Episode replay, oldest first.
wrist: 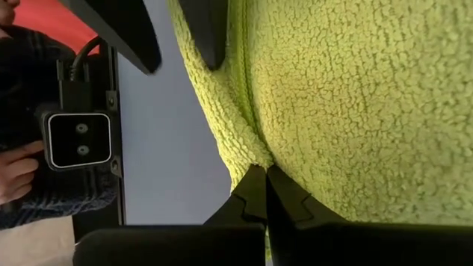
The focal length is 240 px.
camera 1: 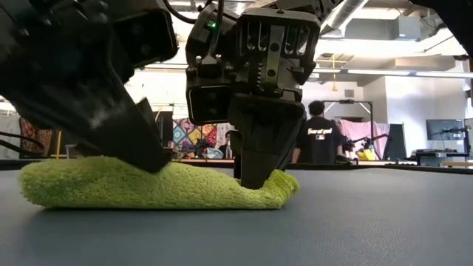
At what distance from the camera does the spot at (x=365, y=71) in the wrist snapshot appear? 85 mm.
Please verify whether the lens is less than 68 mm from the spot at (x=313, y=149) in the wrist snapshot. No.
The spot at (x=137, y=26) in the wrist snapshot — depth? 89 mm.
